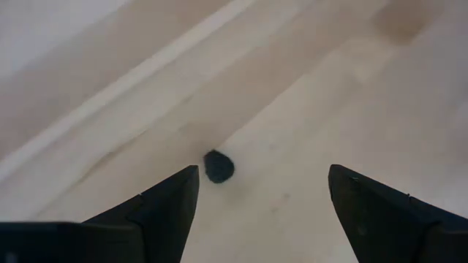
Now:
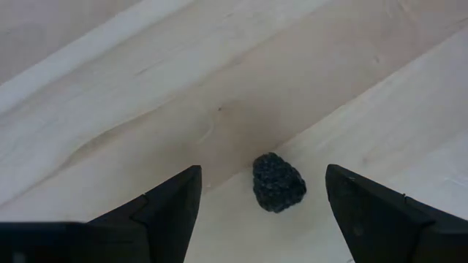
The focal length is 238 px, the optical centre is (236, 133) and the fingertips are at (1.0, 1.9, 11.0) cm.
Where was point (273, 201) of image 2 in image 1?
[216, 176]
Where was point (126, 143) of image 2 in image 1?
[125, 157]
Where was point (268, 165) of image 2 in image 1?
[212, 156]
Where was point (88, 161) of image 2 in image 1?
[101, 171]
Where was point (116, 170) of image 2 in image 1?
[120, 175]
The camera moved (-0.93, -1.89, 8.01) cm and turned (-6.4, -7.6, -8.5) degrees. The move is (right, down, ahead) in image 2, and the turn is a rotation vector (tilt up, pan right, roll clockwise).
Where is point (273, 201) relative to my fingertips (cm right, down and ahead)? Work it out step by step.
In image 1: (216, 176)
Lens distortion: small
With the camera's turn undone = (216, 176) rotated by (6.4, 7.6, 8.5) degrees = (244, 148)
Disparity in y = 148 - 201 = -53 px
Pixels from centre = 148 - 133 = 15 px
Depth = (focal length * move down - pixels from centre * move ahead) / disparity = (238 * (-1.89) - 15 * 8.01) / (-53) = (-449.82 - 120.15) / (-53) = -569.97 / (-53) = 10.8 cm
Right of the camera = (x - centre x) * depth / focal length = (273 - 236) * 10.8 / 238 = 1.7 cm
Down from the camera = (y - centre y) * depth / focal length = (201 - 133) * 10.8 / 238 = 3.1 cm
From the fingertips = (right, down, depth) - fingertips = (1.7, 3.1, 10.8) - (1.0, 1.9, 11.0) = (0.7, 1.2, -0.2) cm
Would the fingertips close on that exact spot? maybe
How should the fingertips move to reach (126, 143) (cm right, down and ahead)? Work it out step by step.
In image 1: (125, 157)
Lens distortion: small
With the camera's turn undone = (125, 157) rotated by (6.4, 7.6, 8.5) degrees = (161, 116)
Disparity in x = 161 - 126 = 35 px
Pixels from centre = 161 - 236 = -75 px
Depth = (focal length * move right - pixels from centre * move ahead) / disparity = (238 * (-0.93) - (-75) * 8.01) / 35 = (-221.34 - (-600.75)) / 35 = 379.41 / 35 = 10.8 cm
Right of the camera = (x - centre x) * depth / focal length = (126 - 236) * 10.8 / 238 = -5.0 cm
Down from the camera = (y - centre y) * depth / focal length = (143 - 133) * 10.8 / 238 = 0.5 cm
From the fingertips = (right, down, depth) - fingertips = (-5.0, 0.5, 10.8) - (1.0, 1.9, 11.0) = (-6.0, -1.4, -0.2) cm
Would the fingertips close on that exact spot? no
